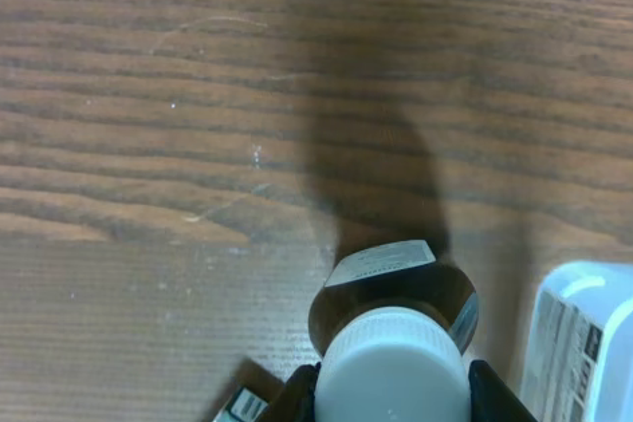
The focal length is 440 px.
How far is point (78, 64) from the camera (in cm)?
17.7
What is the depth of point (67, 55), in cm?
17.7
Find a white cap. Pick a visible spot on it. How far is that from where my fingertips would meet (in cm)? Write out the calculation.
Where the fingertips would meet: at (378, 386), depth ≈ 9.5 cm
White cap: at (393, 406), depth ≈ 7.8 cm
Forward = object depth - fingertip depth = 7.8 - 9.5 = -1.7 cm
Right of the fingertips ≈ 0.3 cm
Down from the fingertips ≈ -0.2 cm
Distance = sqrt(forward^2 + right^2 + down^2) = sqrt((-1.7)^2 + 0.3^2 + (-0.2)^2) = 1.7 cm
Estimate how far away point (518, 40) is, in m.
0.180
